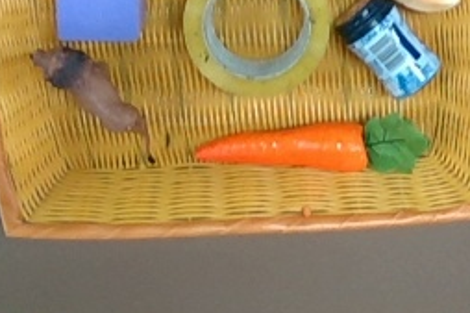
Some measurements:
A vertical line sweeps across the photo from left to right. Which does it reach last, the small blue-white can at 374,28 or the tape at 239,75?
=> the small blue-white can
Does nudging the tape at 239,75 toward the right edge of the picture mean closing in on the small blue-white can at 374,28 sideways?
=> yes
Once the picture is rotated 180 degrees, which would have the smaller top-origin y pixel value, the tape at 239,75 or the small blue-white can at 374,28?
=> the tape
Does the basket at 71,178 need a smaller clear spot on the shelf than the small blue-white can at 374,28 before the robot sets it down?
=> no
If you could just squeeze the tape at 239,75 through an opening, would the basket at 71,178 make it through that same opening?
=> no
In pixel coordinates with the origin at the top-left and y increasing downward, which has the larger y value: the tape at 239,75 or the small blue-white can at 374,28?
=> the tape
